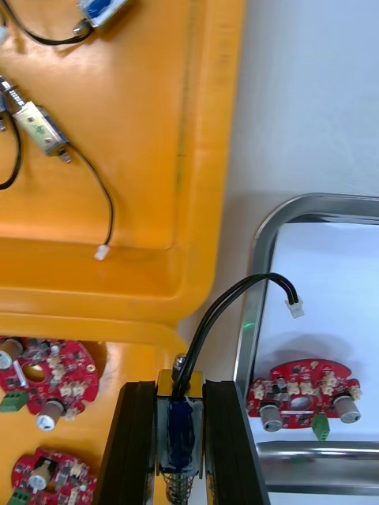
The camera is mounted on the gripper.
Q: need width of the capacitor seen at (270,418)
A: 16 mm.
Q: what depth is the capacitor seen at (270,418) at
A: 251 mm.
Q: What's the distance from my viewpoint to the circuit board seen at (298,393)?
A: 249 mm.
